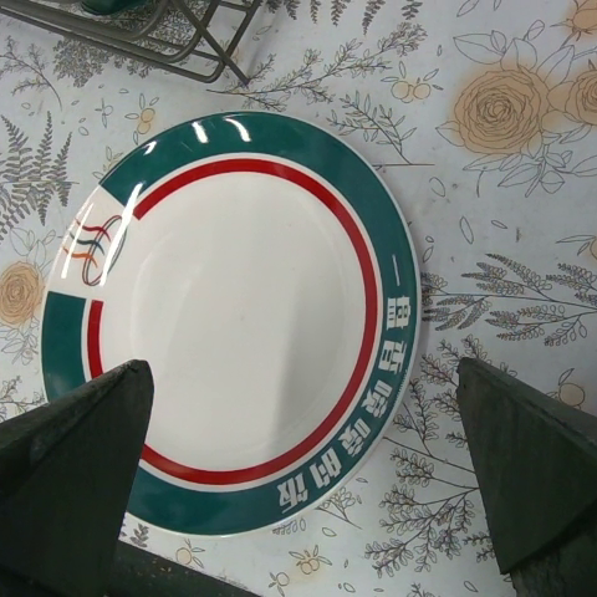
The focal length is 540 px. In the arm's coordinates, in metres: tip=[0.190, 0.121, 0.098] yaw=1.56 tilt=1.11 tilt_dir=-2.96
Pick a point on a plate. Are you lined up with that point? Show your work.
Plate: pixel (233, 276)
Where the gripper would land, going straight down: (375, 383)
Error right in the image: about -0.077 m
Error up in the image: about 0.056 m
Image right, in the arm's axes = (cos(yaw), sin(yaw)) = (cos(1.56), sin(1.56)) = (0.011, 1.000)
Image up, in the arm's axes = (-sin(yaw), cos(yaw)) = (-1.000, 0.011)
Move = error right * image right + error up * image up = -0.077 * (0.011, 1.000) + 0.056 * (-1.000, 0.011) = (-0.057, -0.076) m
Goal = tip + move = (0.190, 0.121) + (-0.057, -0.076) = (0.133, 0.045) m
Distance to move = sqrt((-0.057)^2 + (-0.076)^2) = 0.095 m
Lined up (within 0.02 m)? 0.095 >= 0.02, so no
